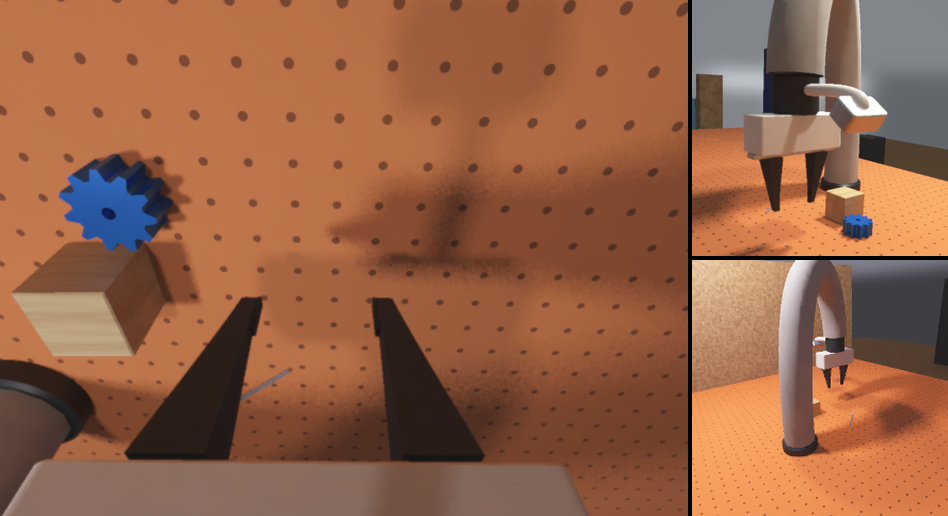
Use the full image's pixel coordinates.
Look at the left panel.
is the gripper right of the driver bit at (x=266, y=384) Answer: Yes
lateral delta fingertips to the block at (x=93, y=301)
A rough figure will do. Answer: Around 11 centimetres to the left.
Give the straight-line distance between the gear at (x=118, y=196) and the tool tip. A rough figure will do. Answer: 11 centimetres.
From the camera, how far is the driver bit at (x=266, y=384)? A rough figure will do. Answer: 29 centimetres.
